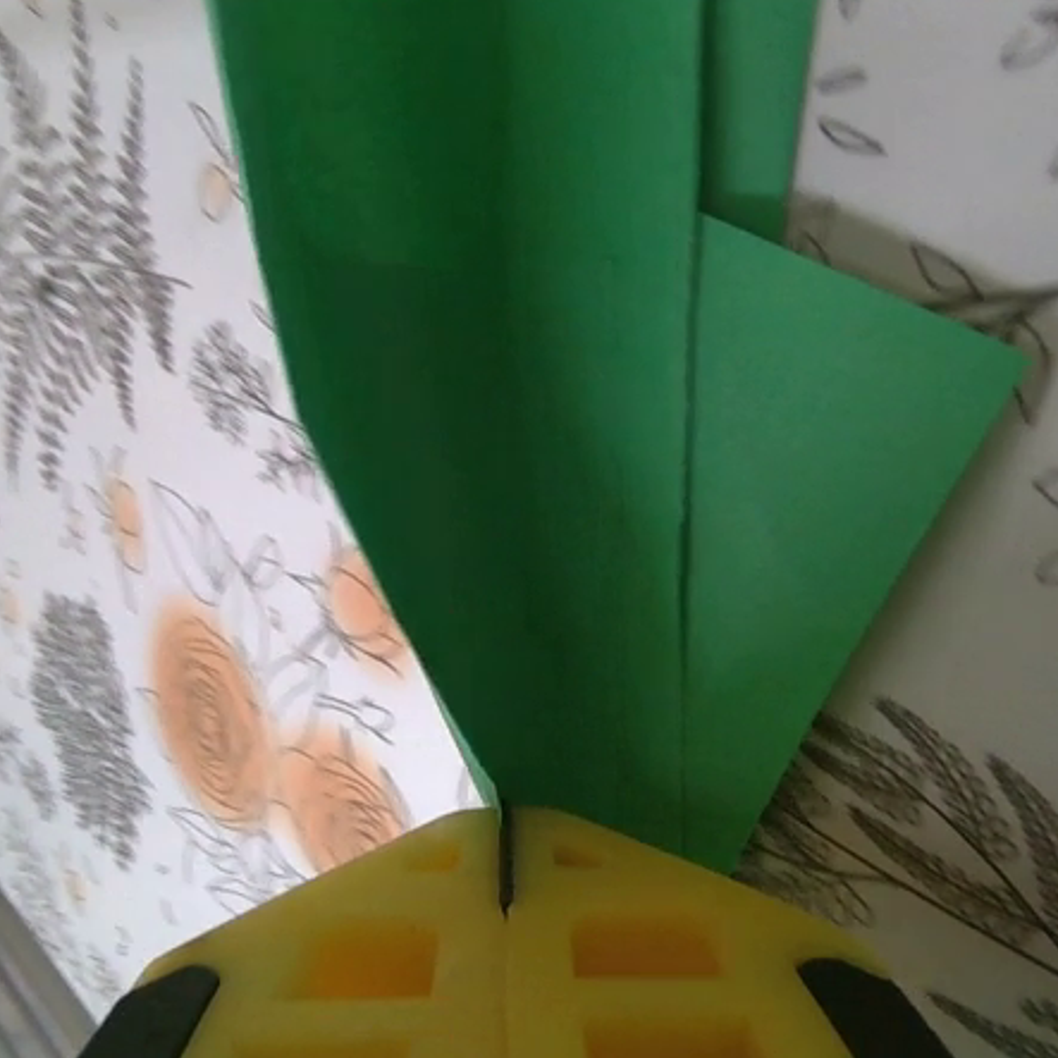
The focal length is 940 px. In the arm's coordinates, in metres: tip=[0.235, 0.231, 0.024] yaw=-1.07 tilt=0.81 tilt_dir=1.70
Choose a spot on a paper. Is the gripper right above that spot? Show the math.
Paper: pixel (512, 359)
Spot straight below the gripper: (575, 814)
Error right in the picture ≈ -0.009 m
Error up in the picture ≈ 0.048 m
Picture right, in the arm's axes = (cos(yaw), sin(yaw)) = (cos(-1.07), sin(-1.07)) = (0.480, -0.877)
Picture up, in the arm's axes = (-sin(yaw), cos(yaw)) = (0.877, 0.480)
Move = error right × picture right + error up × picture up = -0.009 × (0.480, -0.877) + 0.048 × (0.877, 0.480) = (0.038, 0.031) m
New position = tip + move = (0.235, 0.231) + (0.038, 0.031) = (0.273, 0.262) m
Length of the move = √(0.038² + 0.031²) = 0.049 m
Lined up (within 0.02 m)? 0.049 ≥ 0.02, so no
